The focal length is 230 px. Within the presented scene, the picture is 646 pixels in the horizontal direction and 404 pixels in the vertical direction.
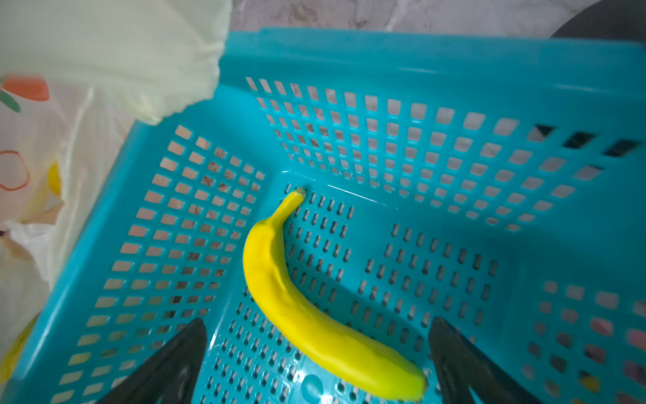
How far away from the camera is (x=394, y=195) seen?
0.16 metres

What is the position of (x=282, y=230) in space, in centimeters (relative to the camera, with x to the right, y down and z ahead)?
(-3.1, 2.5, 19.8)

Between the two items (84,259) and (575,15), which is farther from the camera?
(575,15)

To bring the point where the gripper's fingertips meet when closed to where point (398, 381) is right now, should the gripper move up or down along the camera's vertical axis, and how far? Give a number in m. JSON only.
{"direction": "down", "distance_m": 0.046}

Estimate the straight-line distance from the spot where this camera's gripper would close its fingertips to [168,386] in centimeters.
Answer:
5.2

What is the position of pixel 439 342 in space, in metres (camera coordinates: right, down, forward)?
(0.047, 0.051, 0.086)

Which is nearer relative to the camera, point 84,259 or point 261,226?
point 84,259

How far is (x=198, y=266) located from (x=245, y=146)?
0.09 metres

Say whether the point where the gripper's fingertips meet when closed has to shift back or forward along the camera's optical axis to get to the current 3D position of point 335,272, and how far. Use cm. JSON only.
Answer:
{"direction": "forward", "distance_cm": 8.1}

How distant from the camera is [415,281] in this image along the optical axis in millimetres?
156

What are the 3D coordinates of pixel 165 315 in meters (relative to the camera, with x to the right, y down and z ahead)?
(-0.112, 0.079, 0.165)

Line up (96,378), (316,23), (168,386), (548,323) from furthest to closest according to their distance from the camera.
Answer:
(316,23)
(96,378)
(548,323)
(168,386)

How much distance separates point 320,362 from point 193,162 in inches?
5.69

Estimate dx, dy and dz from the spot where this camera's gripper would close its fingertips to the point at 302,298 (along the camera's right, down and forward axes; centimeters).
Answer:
(-1.0, 1.4, 6.4)

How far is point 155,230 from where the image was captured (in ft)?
0.48

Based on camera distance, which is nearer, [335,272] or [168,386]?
[168,386]

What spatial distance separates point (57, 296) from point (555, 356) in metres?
0.26

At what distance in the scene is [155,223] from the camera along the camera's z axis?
14.4 cm

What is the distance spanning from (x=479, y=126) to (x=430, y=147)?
0.02m

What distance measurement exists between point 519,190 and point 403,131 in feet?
0.19

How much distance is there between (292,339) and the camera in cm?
14.3

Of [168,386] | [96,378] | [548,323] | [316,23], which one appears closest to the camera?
[168,386]

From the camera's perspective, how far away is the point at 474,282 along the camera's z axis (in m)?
0.15

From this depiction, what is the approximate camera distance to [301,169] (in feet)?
0.65

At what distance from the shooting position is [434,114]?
0.09m

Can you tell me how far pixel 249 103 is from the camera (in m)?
0.15
